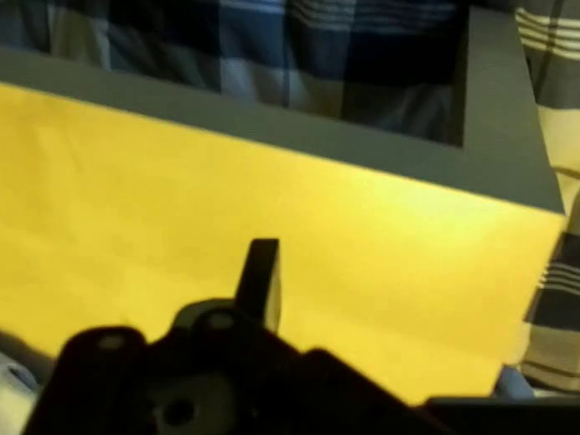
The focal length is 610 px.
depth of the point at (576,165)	697 millimetres.
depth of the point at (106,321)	393 millimetres.
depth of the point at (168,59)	768 millimetres.
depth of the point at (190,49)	751 millimetres.
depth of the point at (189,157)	311 millimetres.
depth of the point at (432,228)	292 millimetres.
